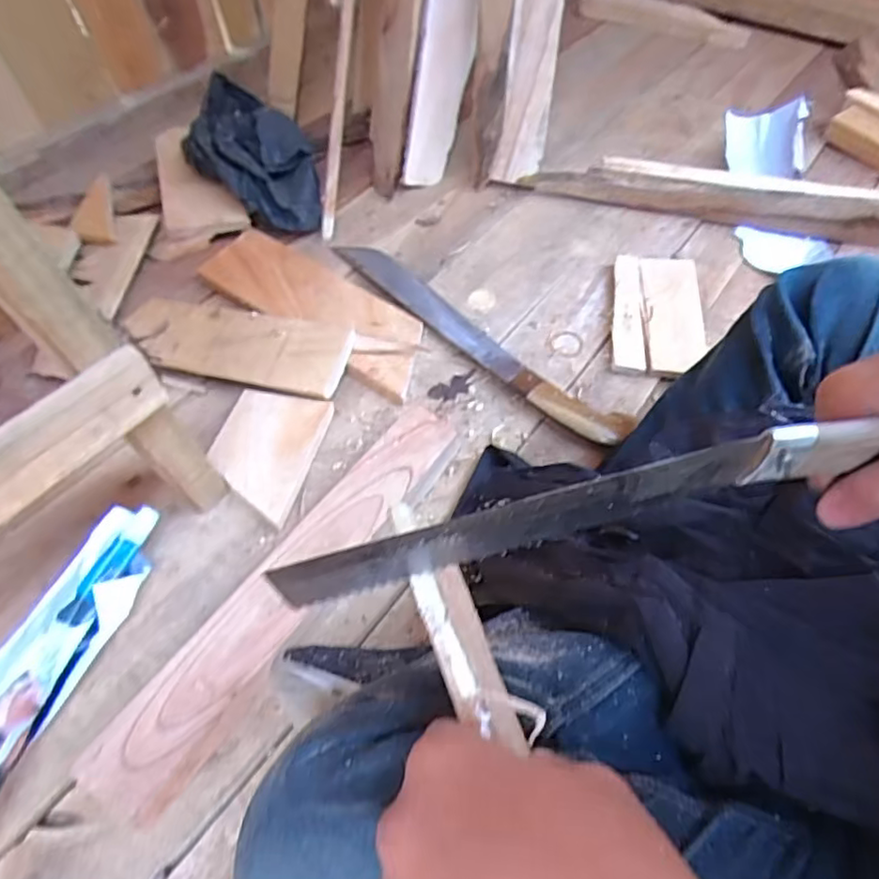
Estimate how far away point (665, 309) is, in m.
0.698
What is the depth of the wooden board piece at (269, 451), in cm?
58.9
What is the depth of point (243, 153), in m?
0.768
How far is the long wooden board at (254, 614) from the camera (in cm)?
49.8
